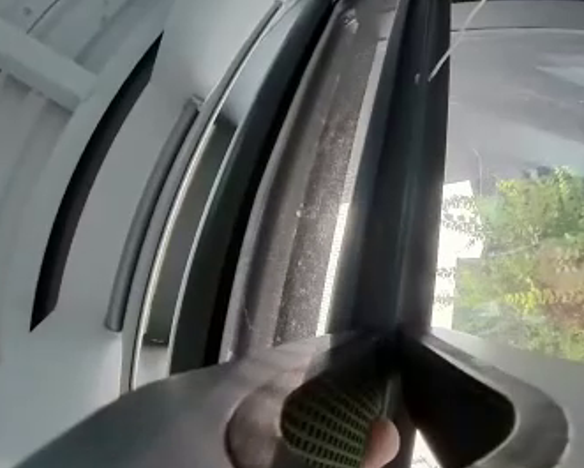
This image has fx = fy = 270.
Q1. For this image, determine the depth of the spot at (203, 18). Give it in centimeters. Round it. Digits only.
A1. 55

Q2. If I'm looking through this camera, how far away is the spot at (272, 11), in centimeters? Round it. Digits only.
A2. 43

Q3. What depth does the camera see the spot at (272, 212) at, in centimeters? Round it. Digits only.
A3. 28

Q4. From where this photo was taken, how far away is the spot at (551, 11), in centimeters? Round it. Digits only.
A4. 18

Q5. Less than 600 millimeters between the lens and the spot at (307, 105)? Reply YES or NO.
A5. YES

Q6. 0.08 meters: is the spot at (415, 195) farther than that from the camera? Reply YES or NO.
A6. YES

